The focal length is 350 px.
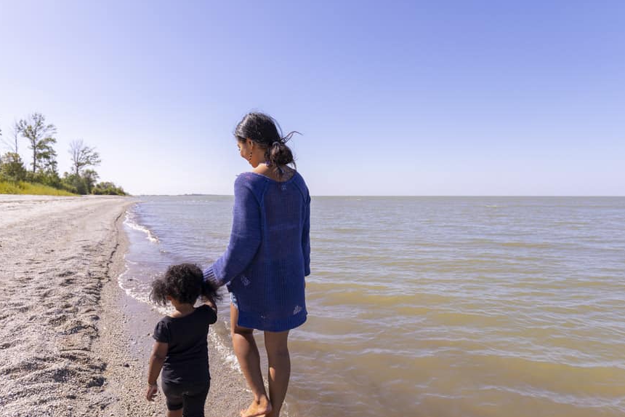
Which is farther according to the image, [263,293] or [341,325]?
[341,325]

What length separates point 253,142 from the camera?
2.27 metres

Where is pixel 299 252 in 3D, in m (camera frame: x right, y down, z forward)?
(-0.10, 0.30, 2.37)

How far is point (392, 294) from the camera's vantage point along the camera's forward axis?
6444 mm

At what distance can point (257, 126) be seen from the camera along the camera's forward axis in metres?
2.30

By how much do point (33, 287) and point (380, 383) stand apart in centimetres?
467

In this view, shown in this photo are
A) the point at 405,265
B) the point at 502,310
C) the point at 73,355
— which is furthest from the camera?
the point at 405,265

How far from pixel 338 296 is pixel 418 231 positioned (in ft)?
42.9

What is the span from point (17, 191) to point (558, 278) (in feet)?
152

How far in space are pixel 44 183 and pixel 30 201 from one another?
102 ft

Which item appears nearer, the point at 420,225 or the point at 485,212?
the point at 420,225

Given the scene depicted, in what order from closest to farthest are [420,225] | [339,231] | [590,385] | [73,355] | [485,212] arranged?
[73,355] < [590,385] < [339,231] < [420,225] < [485,212]

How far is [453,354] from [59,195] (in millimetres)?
51495

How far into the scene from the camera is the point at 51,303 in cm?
405

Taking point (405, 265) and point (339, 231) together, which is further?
point (339, 231)

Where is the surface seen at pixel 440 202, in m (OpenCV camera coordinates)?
(28.39, -1.11, 81.89)

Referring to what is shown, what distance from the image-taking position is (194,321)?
81.1 inches

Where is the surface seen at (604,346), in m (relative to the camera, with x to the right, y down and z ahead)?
(3.58, 1.71, 4.64)

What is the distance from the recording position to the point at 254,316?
7.40 ft

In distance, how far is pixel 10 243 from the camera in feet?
24.0

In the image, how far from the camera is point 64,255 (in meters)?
6.94

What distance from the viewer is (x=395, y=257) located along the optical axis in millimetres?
10263

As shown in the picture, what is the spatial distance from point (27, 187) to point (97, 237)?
128 ft
